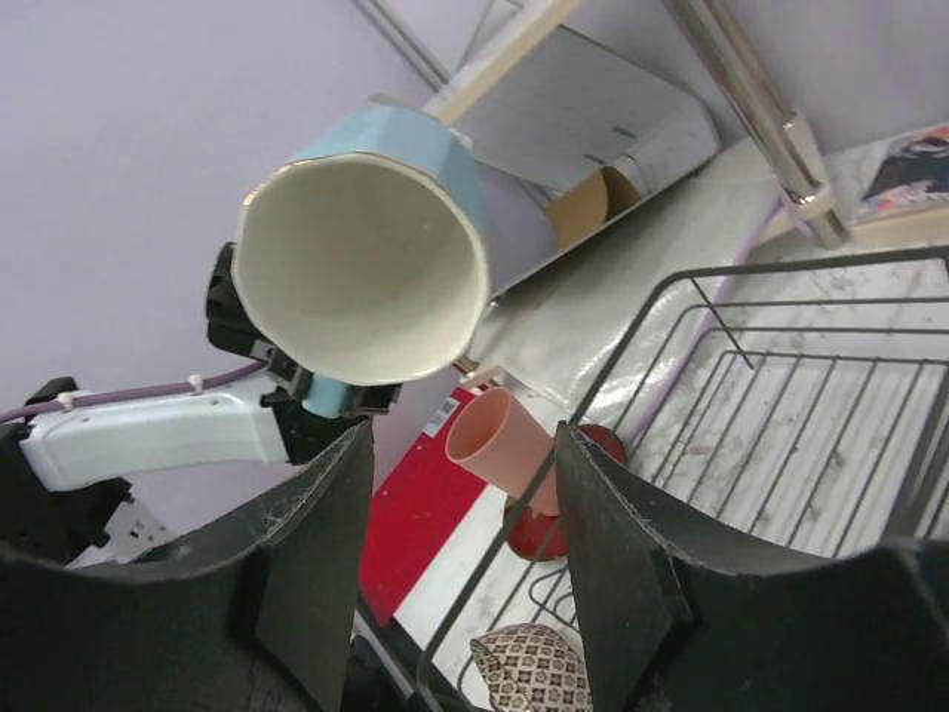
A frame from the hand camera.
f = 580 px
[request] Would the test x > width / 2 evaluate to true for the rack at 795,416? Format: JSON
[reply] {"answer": "yes"}
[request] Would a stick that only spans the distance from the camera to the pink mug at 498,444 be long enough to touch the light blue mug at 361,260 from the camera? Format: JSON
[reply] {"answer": "yes"}
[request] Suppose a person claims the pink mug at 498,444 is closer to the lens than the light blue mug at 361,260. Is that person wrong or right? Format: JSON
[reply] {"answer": "wrong"}
